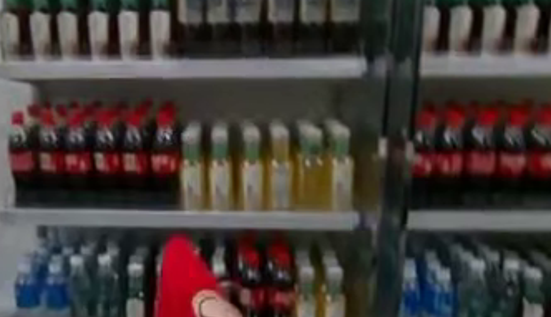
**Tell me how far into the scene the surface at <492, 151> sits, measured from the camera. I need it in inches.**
54.1 inches

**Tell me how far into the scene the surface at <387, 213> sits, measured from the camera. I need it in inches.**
48.9 inches

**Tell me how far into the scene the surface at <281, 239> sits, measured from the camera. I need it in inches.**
58.9 inches

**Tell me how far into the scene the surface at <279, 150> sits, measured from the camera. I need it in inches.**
52.4 inches

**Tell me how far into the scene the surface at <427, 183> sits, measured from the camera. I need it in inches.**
54.3 inches

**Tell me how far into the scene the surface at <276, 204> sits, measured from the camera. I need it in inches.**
52.7 inches

